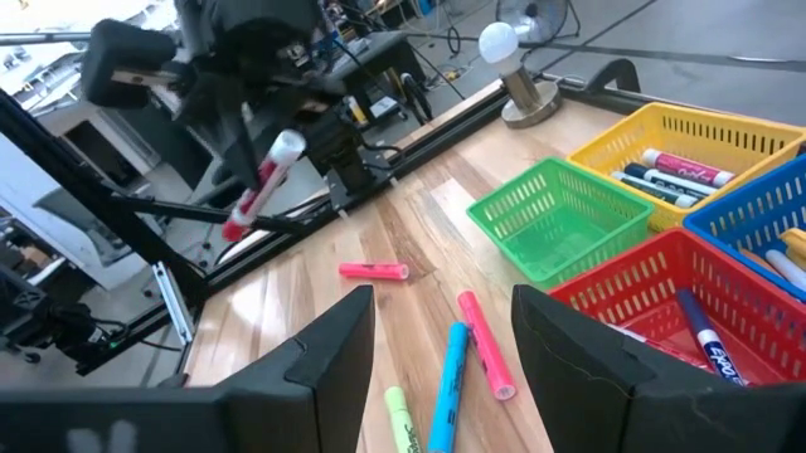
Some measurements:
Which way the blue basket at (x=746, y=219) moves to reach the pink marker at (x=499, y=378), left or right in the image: left.
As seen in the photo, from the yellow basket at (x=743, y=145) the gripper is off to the left.
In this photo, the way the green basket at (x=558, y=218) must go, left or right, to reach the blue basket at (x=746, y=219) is right.
